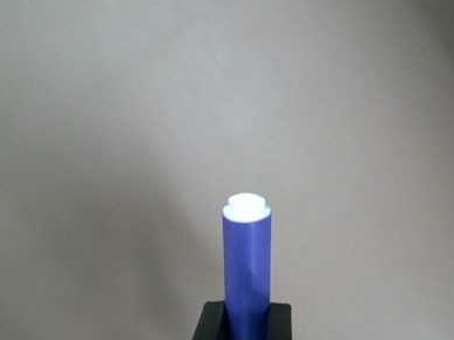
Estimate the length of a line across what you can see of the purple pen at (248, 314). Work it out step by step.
Real size ≈ 1.3 cm
Edge pixels: (228, 314), (266, 314)
Size in the image = 266 − 228 = 38 px
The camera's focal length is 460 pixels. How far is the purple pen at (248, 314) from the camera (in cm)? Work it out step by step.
Distance from the camera = focal length × real size / size in the image = 460 × 1.3 / 38 = 15.7 cm
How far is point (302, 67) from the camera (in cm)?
37.3
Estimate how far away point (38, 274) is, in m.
0.347
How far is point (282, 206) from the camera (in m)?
0.380
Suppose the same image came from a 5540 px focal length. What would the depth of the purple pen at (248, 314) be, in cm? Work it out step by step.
Distance from the camera = focal length × real size / size in the image = 5540 × 1.3 / 38 = 189.5 cm
